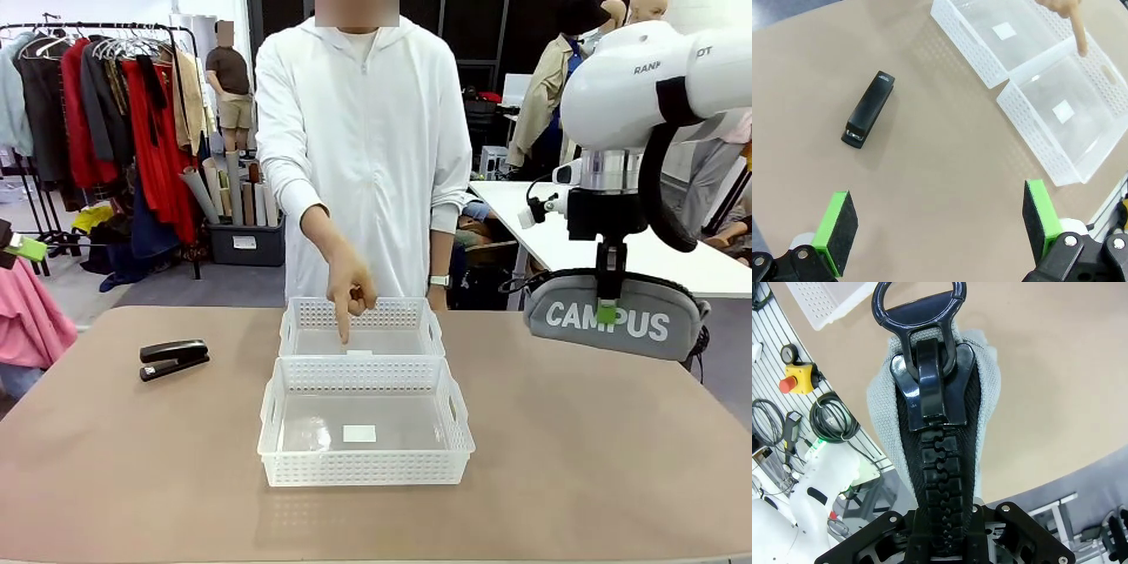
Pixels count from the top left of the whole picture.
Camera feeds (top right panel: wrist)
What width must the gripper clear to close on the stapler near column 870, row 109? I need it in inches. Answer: 1.2
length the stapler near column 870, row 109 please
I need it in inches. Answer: 4.7
